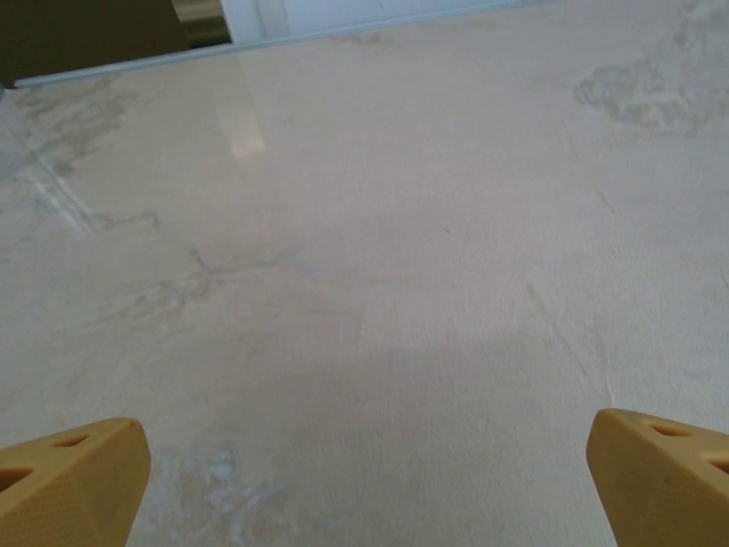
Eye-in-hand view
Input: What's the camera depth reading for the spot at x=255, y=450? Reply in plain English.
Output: The spot at x=255, y=450 is at a depth of 17.8 cm.
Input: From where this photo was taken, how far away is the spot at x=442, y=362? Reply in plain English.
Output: The spot at x=442, y=362 lies at roughly 19.2 cm from the camera.
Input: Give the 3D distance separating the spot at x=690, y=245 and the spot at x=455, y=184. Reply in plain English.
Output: The distance from the spot at x=690, y=245 to the spot at x=455, y=184 is 12.1 cm.
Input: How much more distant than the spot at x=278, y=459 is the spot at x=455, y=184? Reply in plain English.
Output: The depth gap between the spot at x=278, y=459 and the farther spot at x=455, y=184 is 8.4 cm.
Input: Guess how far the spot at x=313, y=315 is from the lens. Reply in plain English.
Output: The spot at x=313, y=315 has a depth from the camera of 21.4 cm.
